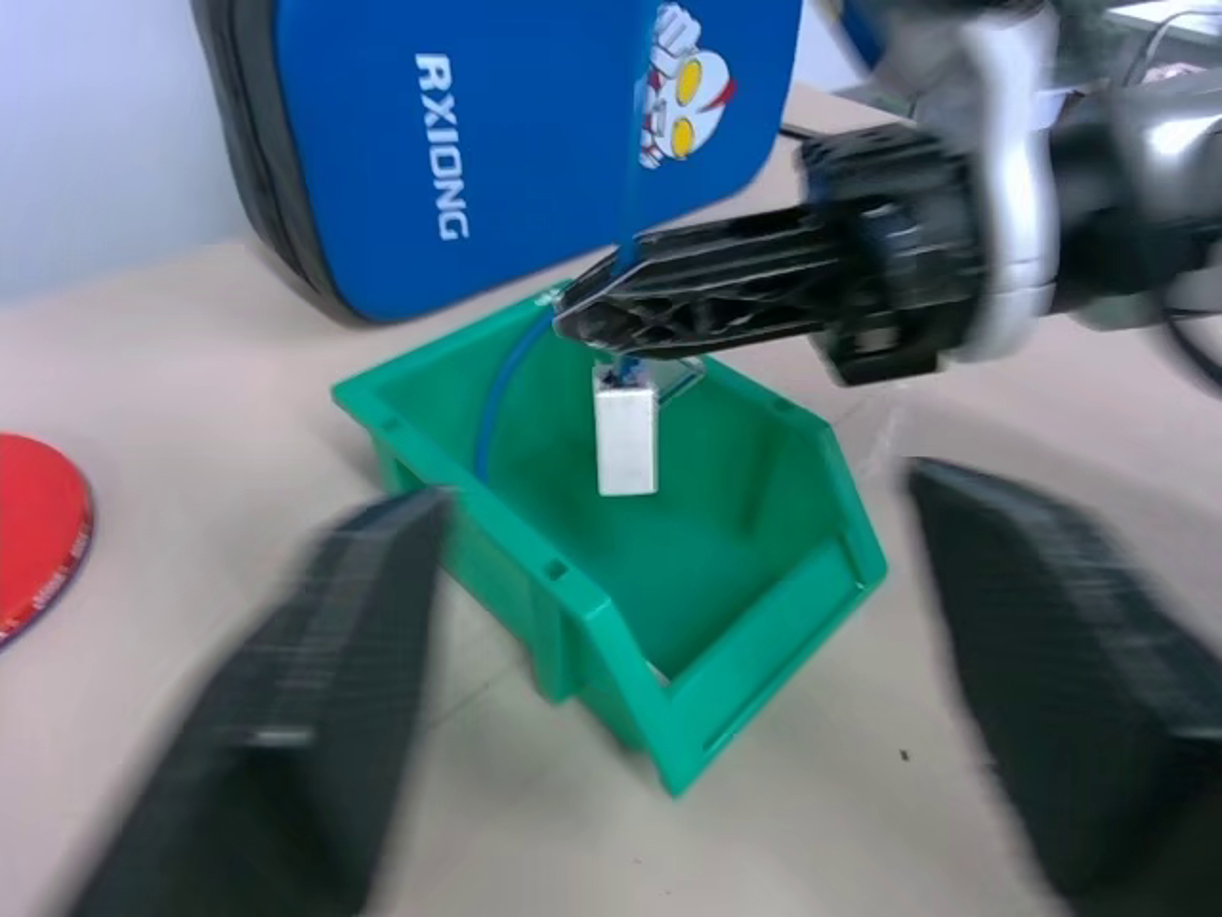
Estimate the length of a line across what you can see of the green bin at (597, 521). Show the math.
True span ≈ 12.5 cm
Opposite edges: (486, 606), (771, 391)
Apparent span = √((771 − 486)² + (606 − 391)²) = 357 px
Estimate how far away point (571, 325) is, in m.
0.21
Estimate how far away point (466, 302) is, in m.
0.43
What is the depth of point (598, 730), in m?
0.25
